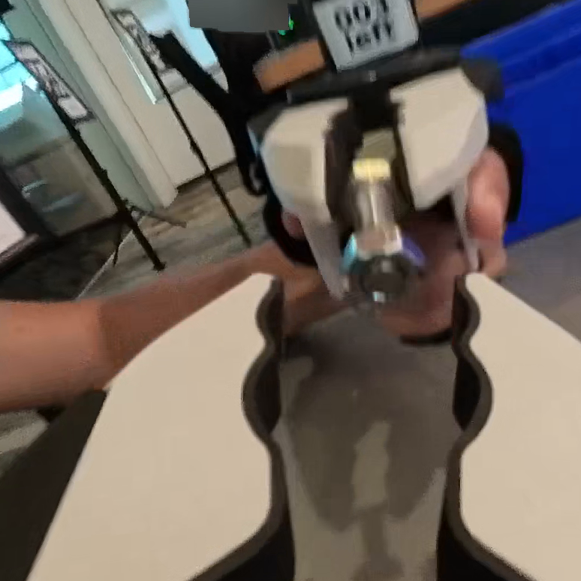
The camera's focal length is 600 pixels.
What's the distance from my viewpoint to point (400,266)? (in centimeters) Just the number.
13.2

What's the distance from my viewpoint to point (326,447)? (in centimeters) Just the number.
31.1

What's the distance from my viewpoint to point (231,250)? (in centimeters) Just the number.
340.1

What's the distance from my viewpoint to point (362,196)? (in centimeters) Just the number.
14.9

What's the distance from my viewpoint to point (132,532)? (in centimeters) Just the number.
7.2

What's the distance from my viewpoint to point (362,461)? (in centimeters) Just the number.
28.9

